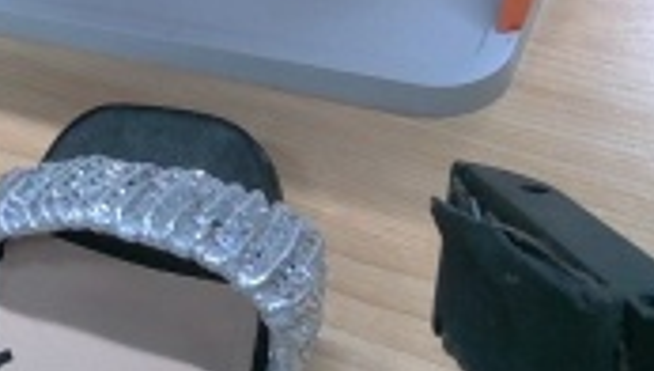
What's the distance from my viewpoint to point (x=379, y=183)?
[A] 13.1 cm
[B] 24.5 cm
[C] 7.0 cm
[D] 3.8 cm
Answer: B
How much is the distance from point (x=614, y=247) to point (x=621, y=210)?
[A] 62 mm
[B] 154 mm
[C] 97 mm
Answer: B
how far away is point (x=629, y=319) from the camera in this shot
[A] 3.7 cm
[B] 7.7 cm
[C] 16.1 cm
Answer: B
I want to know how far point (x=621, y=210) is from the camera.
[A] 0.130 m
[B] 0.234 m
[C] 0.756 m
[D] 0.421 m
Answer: B
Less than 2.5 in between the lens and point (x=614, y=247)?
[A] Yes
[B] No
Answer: B
